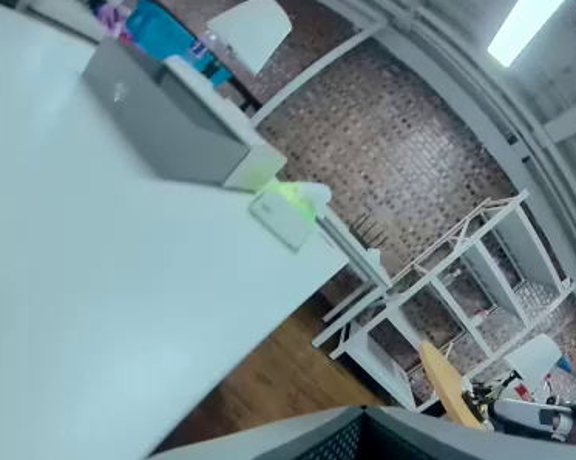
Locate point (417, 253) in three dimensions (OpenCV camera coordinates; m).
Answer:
(1.317, 0.203, 2.142)

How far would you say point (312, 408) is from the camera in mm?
1119

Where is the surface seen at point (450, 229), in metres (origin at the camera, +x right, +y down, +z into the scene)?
(1.646, -0.085, 2.050)

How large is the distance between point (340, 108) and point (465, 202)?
5.538 ft

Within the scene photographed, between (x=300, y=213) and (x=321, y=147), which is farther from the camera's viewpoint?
(x=321, y=147)

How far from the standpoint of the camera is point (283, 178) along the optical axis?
8.631 feet

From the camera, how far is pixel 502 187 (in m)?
1.879

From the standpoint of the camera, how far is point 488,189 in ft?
6.345

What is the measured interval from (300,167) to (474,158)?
74.21 inches

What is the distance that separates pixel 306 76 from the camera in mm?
2520

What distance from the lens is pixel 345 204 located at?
240.7cm

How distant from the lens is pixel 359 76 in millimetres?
2463

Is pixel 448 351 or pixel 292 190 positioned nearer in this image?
pixel 292 190

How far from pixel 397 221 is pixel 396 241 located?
0.691 feet

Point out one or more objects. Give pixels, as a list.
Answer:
- container [175, 130]
- tissue pack [277, 206]

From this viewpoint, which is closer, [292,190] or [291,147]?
[292,190]

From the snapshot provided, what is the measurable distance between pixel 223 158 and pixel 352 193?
2220 mm

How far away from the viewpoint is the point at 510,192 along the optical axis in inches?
72.54
